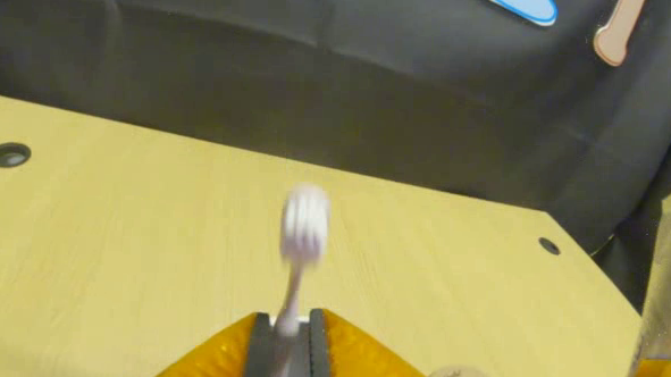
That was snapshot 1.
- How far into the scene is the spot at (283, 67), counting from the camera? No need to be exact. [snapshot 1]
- Approximately 52cm.
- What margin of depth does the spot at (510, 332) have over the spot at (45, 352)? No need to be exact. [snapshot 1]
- Looks like 21cm.
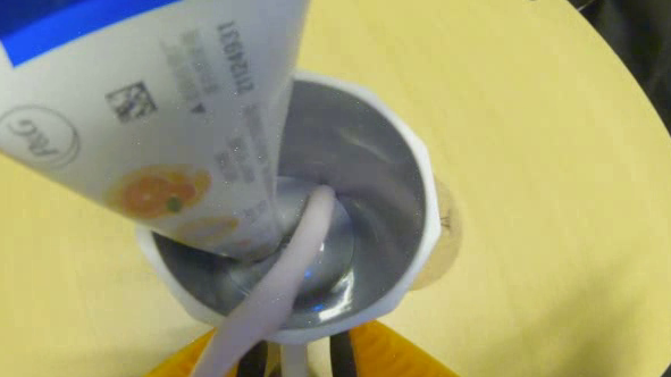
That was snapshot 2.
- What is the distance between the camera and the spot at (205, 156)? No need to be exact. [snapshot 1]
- It's 49cm away.
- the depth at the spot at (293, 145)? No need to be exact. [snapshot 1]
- 60cm from the camera.
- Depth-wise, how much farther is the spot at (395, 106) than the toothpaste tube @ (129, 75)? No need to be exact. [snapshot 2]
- The spot at (395, 106) sits 25cm further back.
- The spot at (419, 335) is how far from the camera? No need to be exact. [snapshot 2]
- The spot at (419, 335) sits about 21cm away.
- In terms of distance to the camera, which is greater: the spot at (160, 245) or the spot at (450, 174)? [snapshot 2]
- The spot at (450, 174) is further away.
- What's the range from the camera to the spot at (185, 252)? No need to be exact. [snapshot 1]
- I'd estimate 32cm.
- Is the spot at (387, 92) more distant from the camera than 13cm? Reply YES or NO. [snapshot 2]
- YES.
